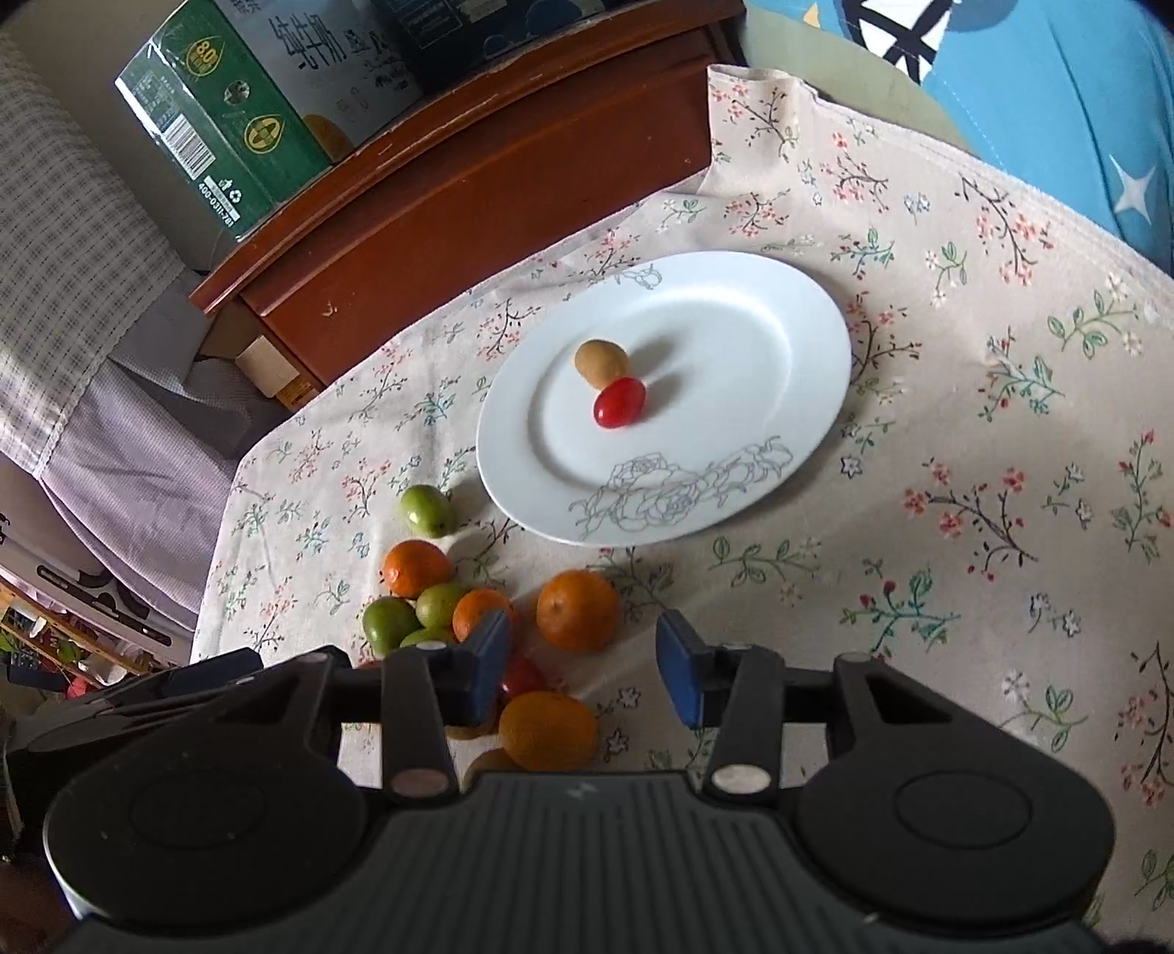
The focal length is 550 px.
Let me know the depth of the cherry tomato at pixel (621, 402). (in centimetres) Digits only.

26.5

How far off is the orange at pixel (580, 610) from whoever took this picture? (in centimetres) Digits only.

20.3

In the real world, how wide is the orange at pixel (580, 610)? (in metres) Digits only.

0.033

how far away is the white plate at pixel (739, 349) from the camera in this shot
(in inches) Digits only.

10.6

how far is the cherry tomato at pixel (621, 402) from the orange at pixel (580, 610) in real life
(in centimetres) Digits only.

11.0

